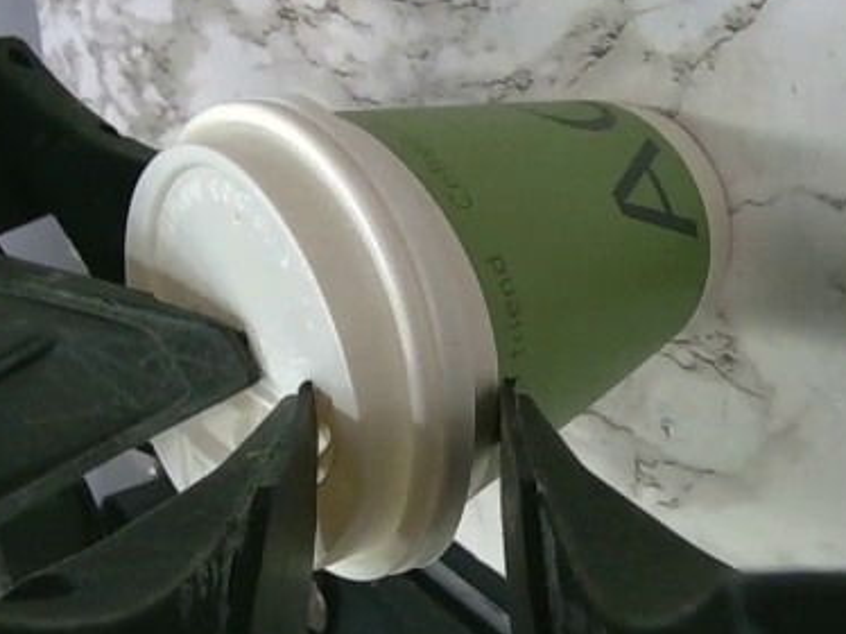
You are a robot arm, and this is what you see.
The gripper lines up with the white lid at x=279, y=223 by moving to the left.
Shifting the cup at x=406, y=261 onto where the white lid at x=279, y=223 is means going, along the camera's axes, 2.0 centimeters left, 0.6 centimeters up and 0.2 centimeters forward.
